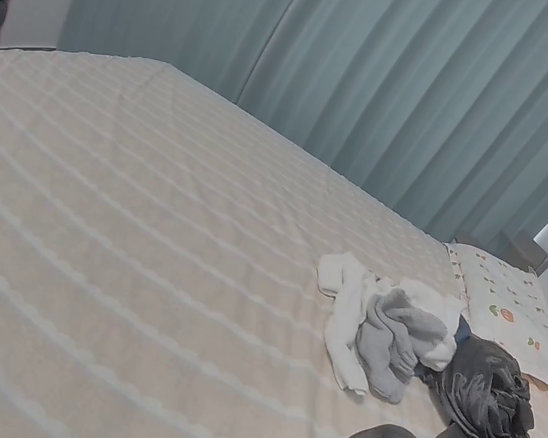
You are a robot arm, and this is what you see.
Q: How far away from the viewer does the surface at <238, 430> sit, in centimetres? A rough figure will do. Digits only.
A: 31
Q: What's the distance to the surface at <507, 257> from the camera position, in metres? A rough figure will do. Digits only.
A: 1.32
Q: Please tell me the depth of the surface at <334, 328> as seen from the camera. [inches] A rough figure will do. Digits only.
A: 19
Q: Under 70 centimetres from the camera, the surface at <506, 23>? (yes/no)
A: no
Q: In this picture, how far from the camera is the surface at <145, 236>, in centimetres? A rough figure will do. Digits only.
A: 52
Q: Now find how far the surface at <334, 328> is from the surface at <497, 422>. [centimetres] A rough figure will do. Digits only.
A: 30
